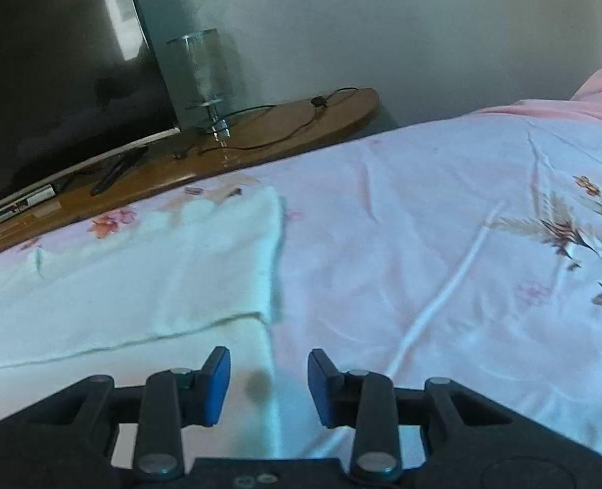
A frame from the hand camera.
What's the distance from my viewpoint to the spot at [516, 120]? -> approx. 0.400 metres
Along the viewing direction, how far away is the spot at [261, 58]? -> approx. 0.934 metres
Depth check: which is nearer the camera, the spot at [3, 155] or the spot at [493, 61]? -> the spot at [3, 155]
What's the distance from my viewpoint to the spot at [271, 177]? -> approx. 0.375 metres
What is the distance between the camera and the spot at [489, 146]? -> approx. 0.347 metres
